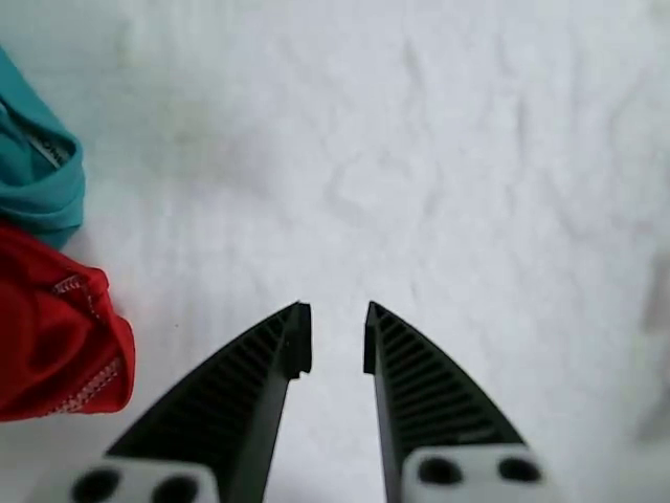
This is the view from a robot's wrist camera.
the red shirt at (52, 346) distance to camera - 6.0 inches
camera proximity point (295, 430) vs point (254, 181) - point (254, 181)
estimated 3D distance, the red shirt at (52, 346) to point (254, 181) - 3.3 inches
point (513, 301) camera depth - 6.8 inches
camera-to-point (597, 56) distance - 5.7 inches
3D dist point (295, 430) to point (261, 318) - 2.1 inches
